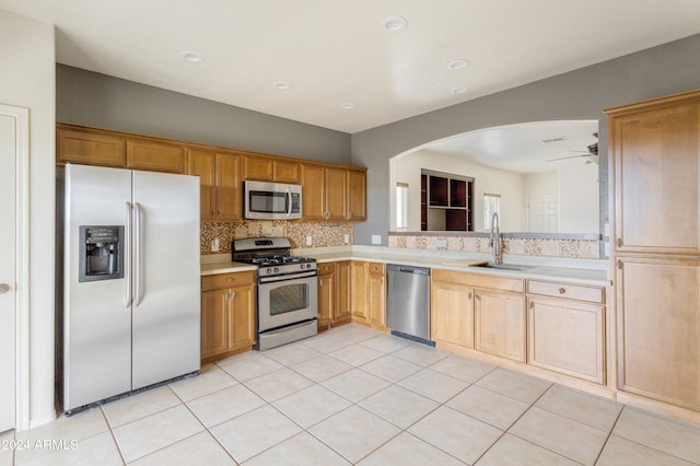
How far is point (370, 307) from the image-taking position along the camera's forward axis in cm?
436

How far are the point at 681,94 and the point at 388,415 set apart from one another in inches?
112

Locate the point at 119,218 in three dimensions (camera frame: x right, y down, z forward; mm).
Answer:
(-1702, -109, 2602)

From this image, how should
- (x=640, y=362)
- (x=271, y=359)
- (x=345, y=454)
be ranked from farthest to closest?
(x=271, y=359), (x=640, y=362), (x=345, y=454)

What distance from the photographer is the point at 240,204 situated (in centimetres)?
377

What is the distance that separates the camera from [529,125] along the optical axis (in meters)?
3.48

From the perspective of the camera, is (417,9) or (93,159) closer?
(417,9)

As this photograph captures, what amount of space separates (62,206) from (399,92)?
319 centimetres

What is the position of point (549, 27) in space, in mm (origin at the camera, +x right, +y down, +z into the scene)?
(1387, -1425, 2445)

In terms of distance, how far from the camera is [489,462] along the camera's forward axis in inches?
76.8

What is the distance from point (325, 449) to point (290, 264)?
204 centimetres

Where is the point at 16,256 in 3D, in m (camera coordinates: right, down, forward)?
(-2.12, 0.15, 2.24)

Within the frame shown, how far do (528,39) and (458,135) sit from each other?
146cm

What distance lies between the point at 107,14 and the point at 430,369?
11.9ft

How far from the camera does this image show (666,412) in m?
2.38

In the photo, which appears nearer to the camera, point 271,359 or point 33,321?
point 33,321

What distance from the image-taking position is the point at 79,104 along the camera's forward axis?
3.08 meters

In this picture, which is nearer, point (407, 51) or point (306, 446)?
point (306, 446)

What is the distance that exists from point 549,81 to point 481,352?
8.60 ft

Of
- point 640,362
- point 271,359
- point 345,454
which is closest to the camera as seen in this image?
point 345,454

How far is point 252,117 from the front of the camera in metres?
4.23

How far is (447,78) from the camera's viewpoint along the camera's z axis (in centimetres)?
330

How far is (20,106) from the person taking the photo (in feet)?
7.36
